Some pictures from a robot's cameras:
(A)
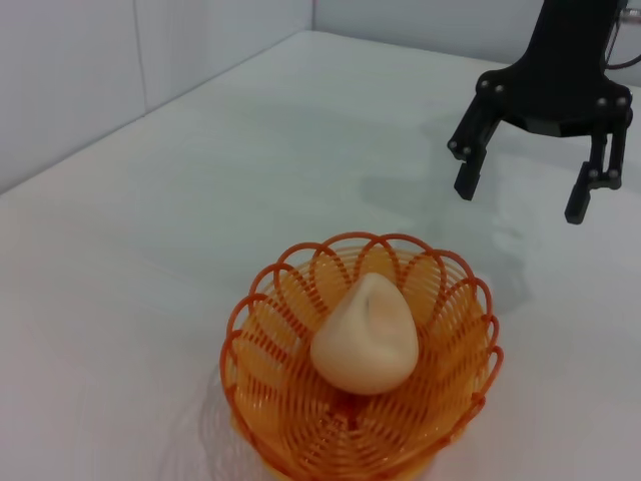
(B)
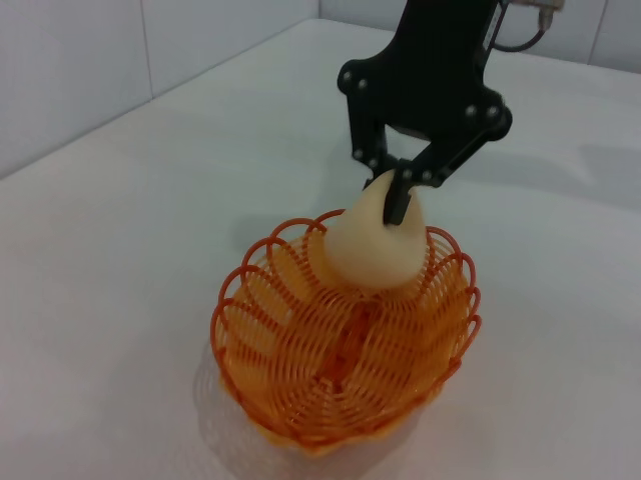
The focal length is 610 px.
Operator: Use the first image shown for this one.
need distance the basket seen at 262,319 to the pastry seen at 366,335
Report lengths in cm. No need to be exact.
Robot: Roughly 6 centimetres in a straight line.
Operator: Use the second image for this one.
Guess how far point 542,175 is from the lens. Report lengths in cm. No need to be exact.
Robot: I'd estimate 55 centimetres.
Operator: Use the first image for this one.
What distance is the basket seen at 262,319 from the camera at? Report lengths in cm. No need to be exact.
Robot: 32 centimetres.
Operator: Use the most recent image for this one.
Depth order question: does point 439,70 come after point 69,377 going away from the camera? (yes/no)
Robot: no
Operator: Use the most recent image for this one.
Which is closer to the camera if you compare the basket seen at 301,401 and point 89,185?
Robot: The basket seen at 301,401, I think.
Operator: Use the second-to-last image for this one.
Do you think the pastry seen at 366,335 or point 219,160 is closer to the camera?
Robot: Closer: the pastry seen at 366,335
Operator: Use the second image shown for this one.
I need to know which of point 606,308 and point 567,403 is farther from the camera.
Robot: Point 606,308 is the more distant one.
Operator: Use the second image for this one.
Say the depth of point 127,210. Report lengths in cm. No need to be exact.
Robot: Depth: 47 centimetres.
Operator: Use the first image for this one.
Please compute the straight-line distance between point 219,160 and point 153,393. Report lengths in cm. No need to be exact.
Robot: roughly 27 centimetres
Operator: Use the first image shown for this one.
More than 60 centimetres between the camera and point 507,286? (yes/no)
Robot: no
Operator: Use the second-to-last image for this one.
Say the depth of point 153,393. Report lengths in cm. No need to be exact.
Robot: Approximately 33 centimetres.
